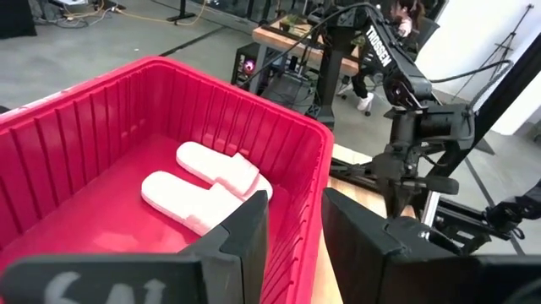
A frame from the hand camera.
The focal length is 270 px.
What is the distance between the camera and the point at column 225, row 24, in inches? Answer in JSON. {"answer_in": 188.2}
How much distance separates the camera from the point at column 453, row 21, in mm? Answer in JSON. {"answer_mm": 4180}
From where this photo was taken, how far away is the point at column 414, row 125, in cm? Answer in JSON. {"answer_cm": 48.0}
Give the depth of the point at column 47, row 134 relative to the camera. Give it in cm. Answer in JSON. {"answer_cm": 39.8}
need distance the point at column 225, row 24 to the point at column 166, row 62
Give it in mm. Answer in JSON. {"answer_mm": 4705}
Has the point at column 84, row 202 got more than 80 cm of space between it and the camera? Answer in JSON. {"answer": false}
